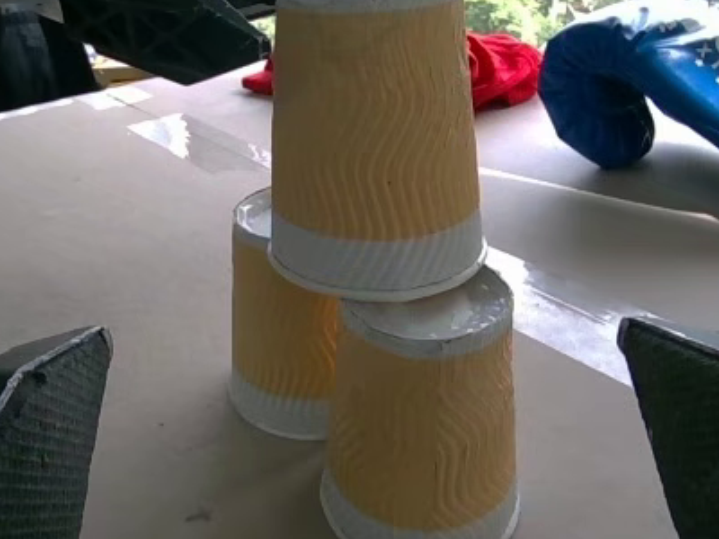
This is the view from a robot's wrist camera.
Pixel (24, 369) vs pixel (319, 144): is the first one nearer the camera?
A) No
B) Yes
B
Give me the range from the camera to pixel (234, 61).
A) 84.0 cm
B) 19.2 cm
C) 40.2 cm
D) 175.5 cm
B
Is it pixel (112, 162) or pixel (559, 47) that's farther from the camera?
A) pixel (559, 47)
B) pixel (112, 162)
B
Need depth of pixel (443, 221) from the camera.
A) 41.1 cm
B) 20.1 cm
B
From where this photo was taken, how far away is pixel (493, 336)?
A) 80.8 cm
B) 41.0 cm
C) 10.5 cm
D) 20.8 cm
D
